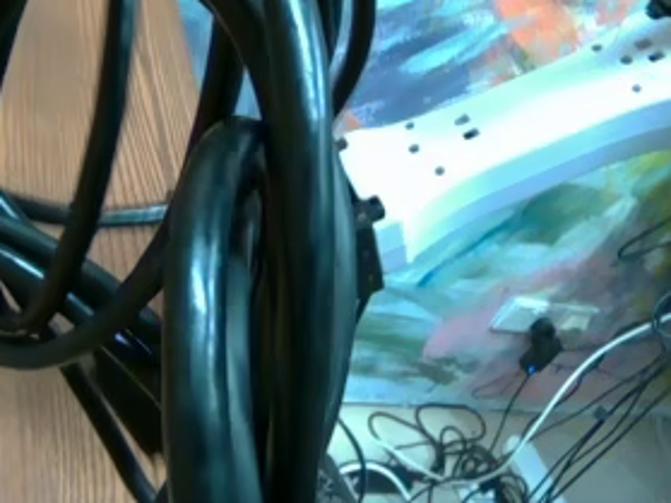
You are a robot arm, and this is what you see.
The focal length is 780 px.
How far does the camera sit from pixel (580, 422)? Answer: 168.7 centimetres
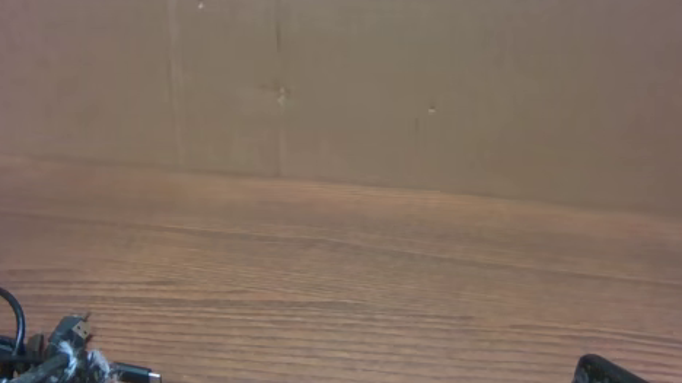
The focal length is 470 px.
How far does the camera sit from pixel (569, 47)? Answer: 54.5 centimetres
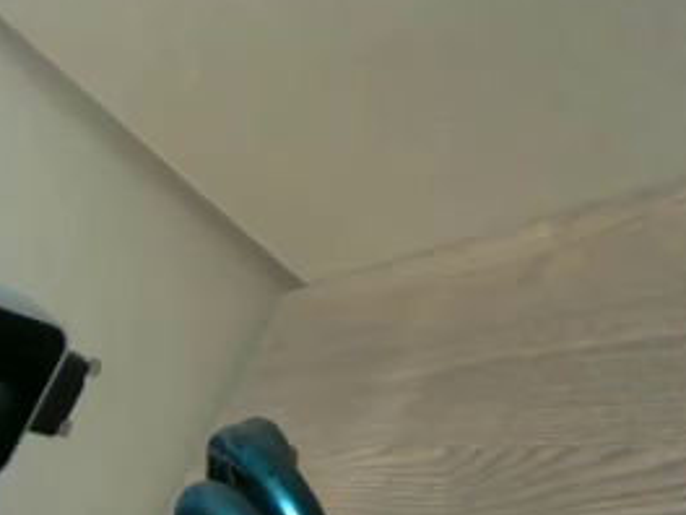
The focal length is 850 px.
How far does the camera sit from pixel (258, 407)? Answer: 103.3 centimetres
